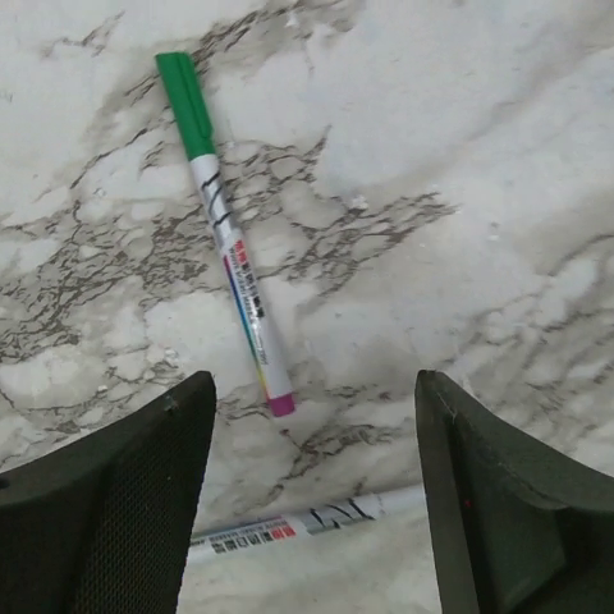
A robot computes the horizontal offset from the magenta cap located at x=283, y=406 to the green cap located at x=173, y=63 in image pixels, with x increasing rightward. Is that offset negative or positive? negative
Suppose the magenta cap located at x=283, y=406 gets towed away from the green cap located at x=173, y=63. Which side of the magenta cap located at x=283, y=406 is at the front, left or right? right
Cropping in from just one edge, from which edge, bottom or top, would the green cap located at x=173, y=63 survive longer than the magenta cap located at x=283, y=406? bottom
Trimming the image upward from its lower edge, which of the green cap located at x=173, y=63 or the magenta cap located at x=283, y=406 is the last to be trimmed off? the green cap
